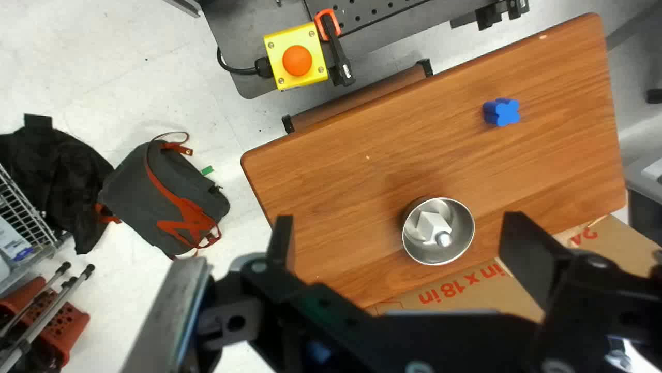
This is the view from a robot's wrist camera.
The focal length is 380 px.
[request] Not the length, the width: how wide is the blue block in centimetres? Answer in JSON.
[reply] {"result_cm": 4.8}
